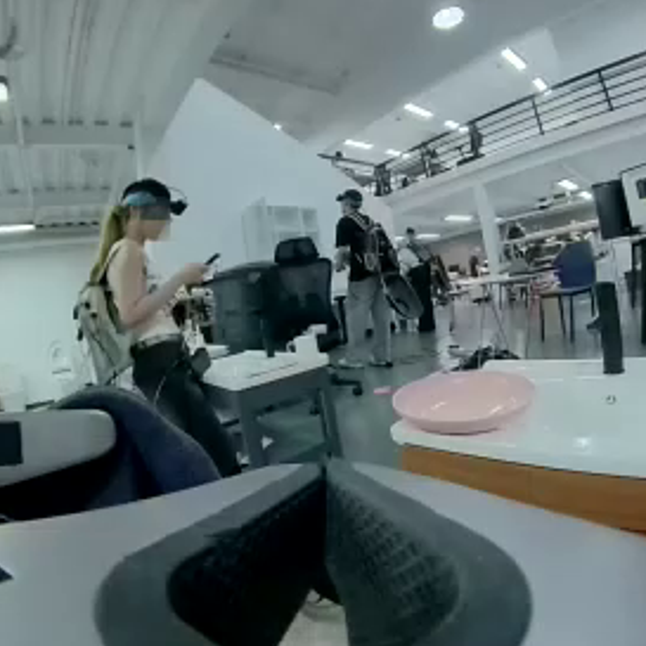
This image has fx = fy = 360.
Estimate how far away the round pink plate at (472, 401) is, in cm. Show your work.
Real size ≈ 24.5 cm
Edges: (393, 401), (531, 401)
Apparent size = 531 - 393 = 138 px
Distance from the camera = focal length × real size / apparent size = 360 × 24.5 / 138 = 63.9 cm
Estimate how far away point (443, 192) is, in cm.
637.7
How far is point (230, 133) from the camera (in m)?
4.02
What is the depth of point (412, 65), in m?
5.78
